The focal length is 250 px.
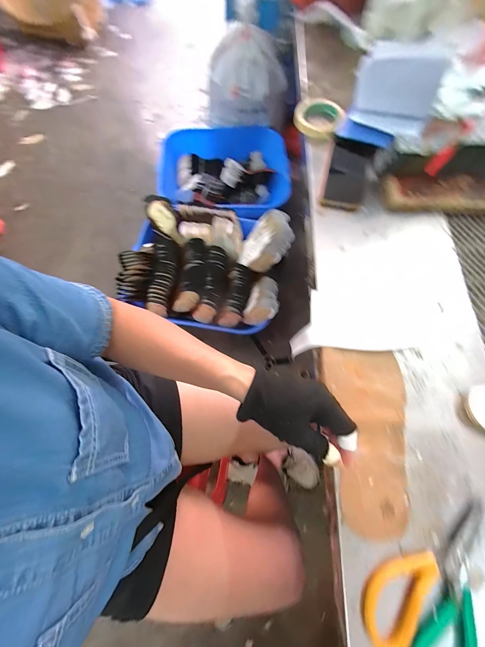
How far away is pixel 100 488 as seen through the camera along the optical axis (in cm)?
20.9

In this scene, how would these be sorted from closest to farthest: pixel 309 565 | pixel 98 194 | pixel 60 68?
pixel 309 565 < pixel 98 194 < pixel 60 68

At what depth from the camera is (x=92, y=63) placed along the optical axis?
1778 millimetres

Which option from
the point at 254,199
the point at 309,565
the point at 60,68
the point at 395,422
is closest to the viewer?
the point at 395,422

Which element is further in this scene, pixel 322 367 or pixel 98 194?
pixel 98 194

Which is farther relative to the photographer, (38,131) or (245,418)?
(38,131)

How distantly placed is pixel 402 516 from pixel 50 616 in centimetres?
33.3

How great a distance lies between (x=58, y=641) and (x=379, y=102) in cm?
79.2

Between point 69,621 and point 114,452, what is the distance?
4.08 inches

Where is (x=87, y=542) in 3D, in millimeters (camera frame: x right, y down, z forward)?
(-121, 170, 199)

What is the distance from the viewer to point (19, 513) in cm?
16.0

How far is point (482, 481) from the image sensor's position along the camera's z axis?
0.307m

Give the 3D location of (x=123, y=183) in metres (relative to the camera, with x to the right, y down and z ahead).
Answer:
(-0.638, -0.749, 1.362)

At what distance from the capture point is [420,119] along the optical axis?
486 millimetres

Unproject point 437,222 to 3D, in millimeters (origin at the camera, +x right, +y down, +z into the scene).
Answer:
(338, -174, 441)

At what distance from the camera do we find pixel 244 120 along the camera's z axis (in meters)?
1.230

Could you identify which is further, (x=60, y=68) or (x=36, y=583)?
(x=60, y=68)

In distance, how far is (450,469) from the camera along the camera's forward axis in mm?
312

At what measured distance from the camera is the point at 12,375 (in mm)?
160

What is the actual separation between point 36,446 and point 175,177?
1472mm

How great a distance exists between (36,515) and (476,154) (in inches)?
27.15

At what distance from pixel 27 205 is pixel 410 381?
182.0 cm

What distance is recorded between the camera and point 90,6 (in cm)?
154.4
